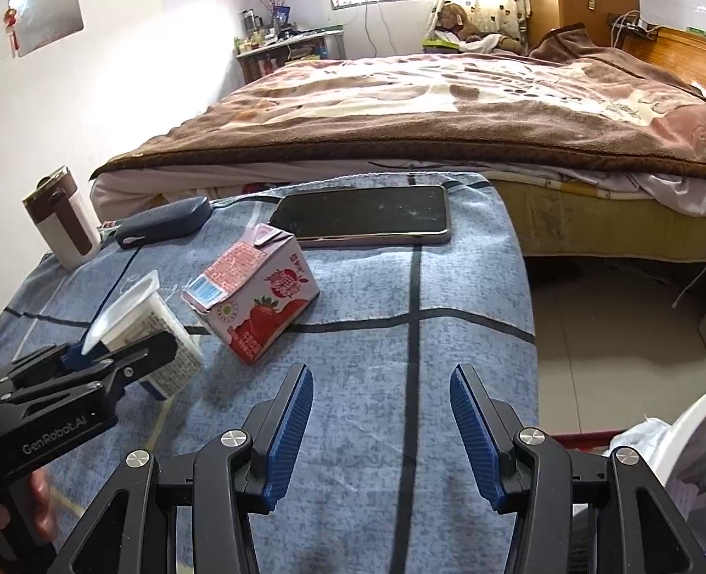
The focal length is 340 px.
> Given 5 inches, is the point at (436, 293) nearer the camera than that? Reply YES or NO.
NO
> Of the point at (410, 423) and the point at (284, 417), which lies nearer to the camera?
the point at (284, 417)
> Which of these is closer to the viewer: the point at (354, 167) or the point at (227, 438)?
the point at (227, 438)
> Which is nearer to us in this shot, the point at (629, 91) or the point at (221, 59)?
the point at (629, 91)
